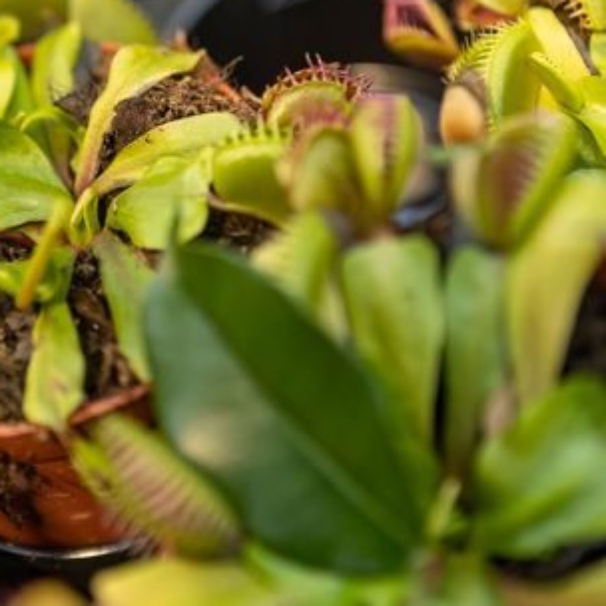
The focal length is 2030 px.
The breadth of the green leaf @ column 282, row 417 is about 26 millimetres.
Comparing the green leaf @ column 282, row 417 and the terracotta pot @ column 14, row 437, the more distant object is the terracotta pot.
